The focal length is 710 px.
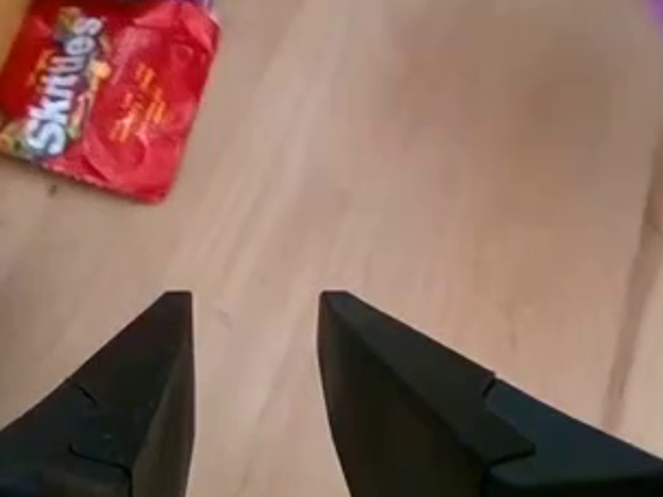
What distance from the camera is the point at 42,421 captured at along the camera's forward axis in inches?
2.47

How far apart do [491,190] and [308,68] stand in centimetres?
7.9

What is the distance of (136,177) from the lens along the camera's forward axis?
0.232 m

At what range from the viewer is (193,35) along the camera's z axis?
0.256 meters

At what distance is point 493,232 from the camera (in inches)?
9.91

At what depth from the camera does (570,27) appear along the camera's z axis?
0.958ft

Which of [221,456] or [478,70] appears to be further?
[478,70]

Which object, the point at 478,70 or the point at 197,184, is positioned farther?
the point at 478,70

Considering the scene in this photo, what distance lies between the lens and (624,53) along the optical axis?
0.290 meters

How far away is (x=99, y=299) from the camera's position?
8.63 inches

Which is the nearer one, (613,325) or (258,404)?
(258,404)

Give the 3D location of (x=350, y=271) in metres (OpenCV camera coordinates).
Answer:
(0.005, 0.007, 0.238)

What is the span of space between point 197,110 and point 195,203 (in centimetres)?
3.8

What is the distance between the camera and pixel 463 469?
0.067m

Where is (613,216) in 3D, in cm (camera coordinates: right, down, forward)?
(9.3, -1.1, 26.1)

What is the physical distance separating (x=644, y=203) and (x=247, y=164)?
0.136m

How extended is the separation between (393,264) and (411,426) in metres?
0.165

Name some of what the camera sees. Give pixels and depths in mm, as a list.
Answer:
- red packet (94, 90): 235 mm
